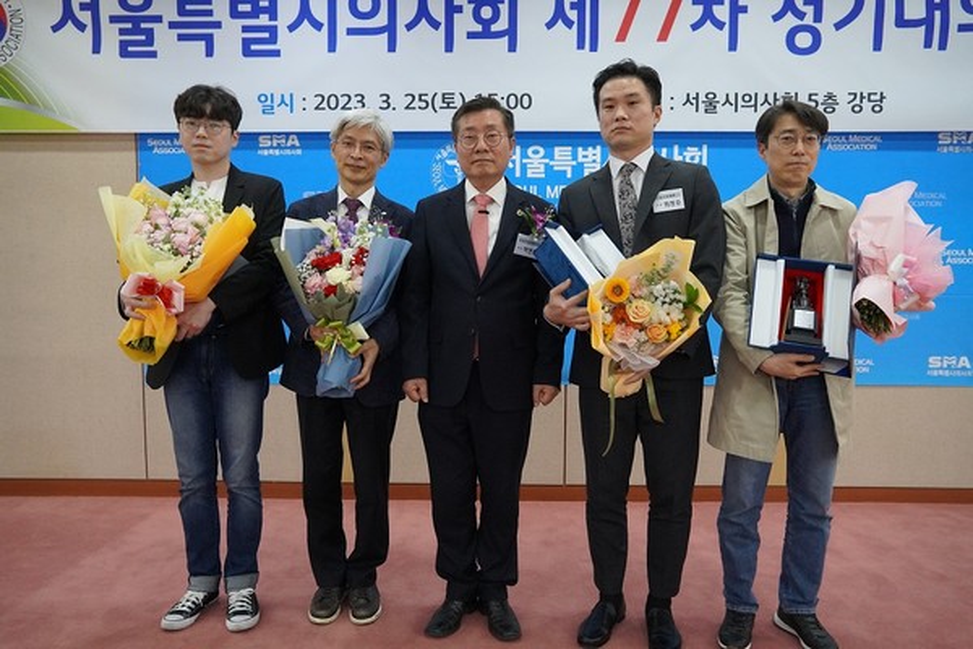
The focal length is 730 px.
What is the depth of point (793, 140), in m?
2.21
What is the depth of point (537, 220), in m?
2.21
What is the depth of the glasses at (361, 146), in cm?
241.3
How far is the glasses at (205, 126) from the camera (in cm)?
236.3
